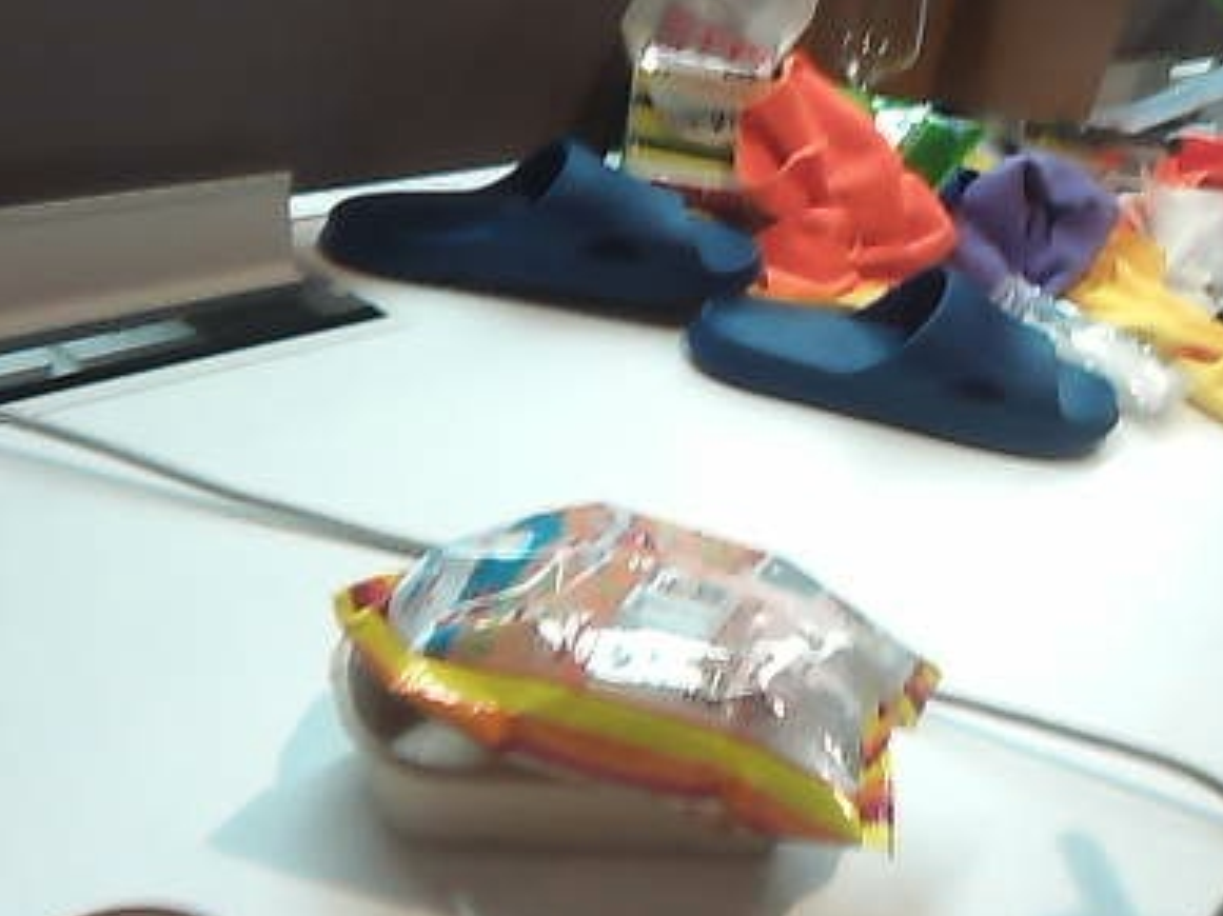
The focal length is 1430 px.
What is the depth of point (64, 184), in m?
0.792
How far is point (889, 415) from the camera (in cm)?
87.6
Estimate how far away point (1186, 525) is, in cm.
85.6
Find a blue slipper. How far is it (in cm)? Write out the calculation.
Position in the image: (930, 361)
Edge pixels: (731, 300), (1114, 396)
Size in the image = √((1114 − 731)² + (396 − 300)²) = 395 px
Actual size ≈ 25.4 cm
Depth = focal length × actual size ÷ size in the image = 1430 × 25.4 ÷ 395 = 92.0 cm
